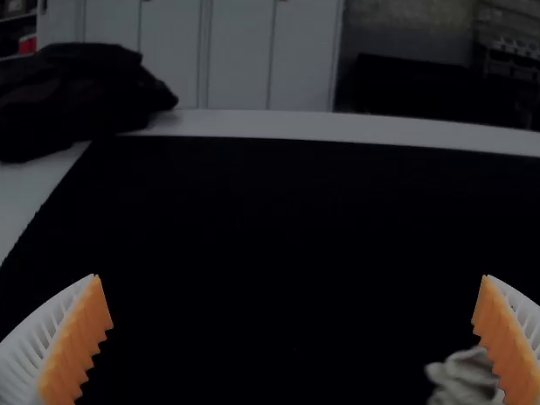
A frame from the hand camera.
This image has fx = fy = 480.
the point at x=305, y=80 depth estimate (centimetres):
336.9
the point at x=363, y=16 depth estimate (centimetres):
352.7
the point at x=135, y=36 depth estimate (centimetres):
309.9
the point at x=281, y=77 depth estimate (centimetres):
334.9
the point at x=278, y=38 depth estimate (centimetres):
321.5
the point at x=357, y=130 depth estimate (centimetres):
98.4
